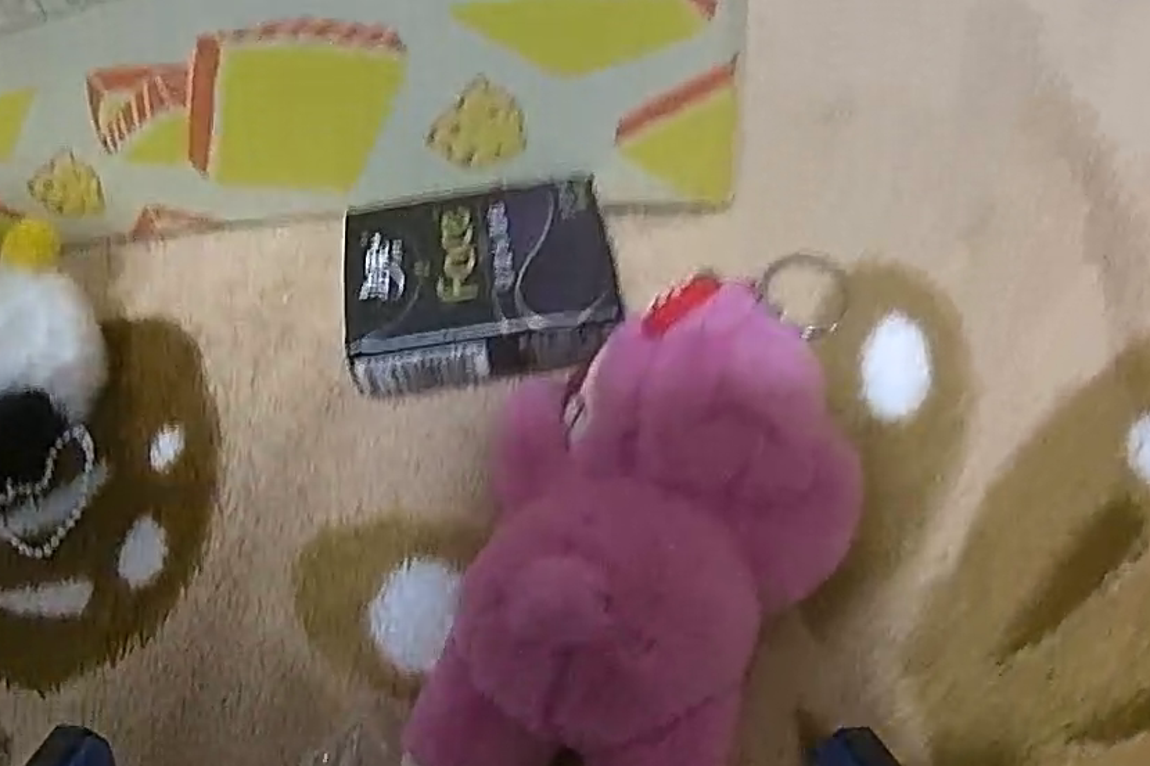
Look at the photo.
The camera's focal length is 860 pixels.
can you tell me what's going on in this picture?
a pink plush toy lies on a fuzzy tan and brown patterned blanket, with a dark packet, part of a white fluffy thing and a green and yellow patterned sheet nearby.
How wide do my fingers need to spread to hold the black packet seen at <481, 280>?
roughly 6.4 cm
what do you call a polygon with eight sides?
it's called an octagon.
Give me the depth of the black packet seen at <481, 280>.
roughly 19.3 cm
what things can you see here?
a pink plush toy with a metal ring, a dark packet, a patterned sheet, part of a white fluffy thing, a fuzzy blanket and two gripper tips
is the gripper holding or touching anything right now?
no, it doesn't look like the gripper is holding anything.
